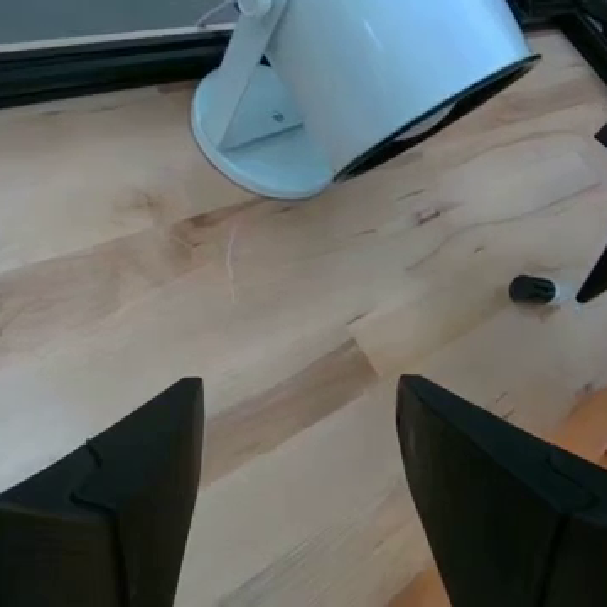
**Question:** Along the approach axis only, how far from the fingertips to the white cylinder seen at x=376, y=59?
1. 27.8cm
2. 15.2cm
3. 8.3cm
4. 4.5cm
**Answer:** 2. 15.2cm

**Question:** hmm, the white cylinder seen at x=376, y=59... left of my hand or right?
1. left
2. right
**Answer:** 2. right

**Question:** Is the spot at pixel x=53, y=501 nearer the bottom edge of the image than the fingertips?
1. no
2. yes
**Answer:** 2. yes

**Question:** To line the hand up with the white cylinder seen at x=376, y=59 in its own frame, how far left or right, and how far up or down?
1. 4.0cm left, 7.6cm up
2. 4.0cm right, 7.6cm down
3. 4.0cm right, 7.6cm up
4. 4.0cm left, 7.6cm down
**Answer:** 3. 4.0cm right, 7.6cm up

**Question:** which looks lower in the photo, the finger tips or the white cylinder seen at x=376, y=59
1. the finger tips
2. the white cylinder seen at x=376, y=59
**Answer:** 1. the finger tips

